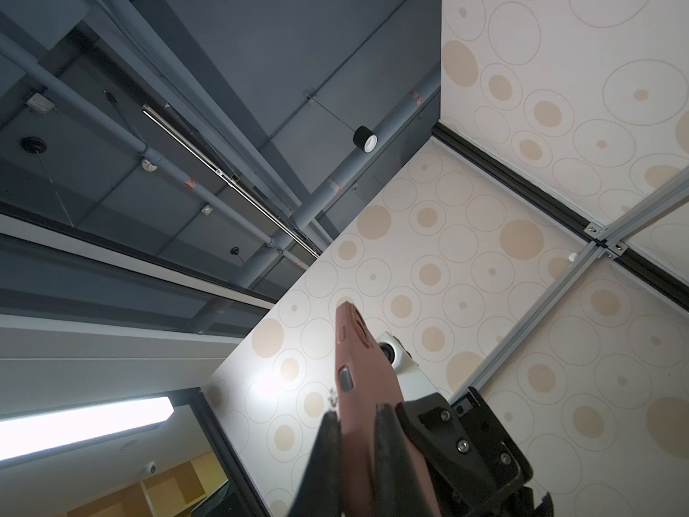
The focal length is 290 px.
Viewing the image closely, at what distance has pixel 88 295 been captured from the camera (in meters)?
2.21

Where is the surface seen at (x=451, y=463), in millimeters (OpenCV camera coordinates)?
(63, 112, 166)

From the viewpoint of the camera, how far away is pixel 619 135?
47.9 centimetres

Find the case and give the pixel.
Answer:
(357, 380)

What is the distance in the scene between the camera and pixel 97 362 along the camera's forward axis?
6.819ft

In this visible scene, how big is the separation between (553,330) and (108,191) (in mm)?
2776

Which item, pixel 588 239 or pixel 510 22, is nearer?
pixel 510 22

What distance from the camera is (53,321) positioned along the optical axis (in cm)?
175.2

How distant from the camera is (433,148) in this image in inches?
34.79

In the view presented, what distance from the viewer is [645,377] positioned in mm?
580

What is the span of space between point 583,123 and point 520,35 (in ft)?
0.63

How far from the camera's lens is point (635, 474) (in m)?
0.55

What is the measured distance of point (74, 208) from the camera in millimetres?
2141

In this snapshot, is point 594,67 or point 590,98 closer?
point 594,67

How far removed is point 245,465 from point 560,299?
2.905 ft

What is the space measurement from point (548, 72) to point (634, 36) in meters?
0.14

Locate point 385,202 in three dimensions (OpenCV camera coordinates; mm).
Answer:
(129, -160, 878)
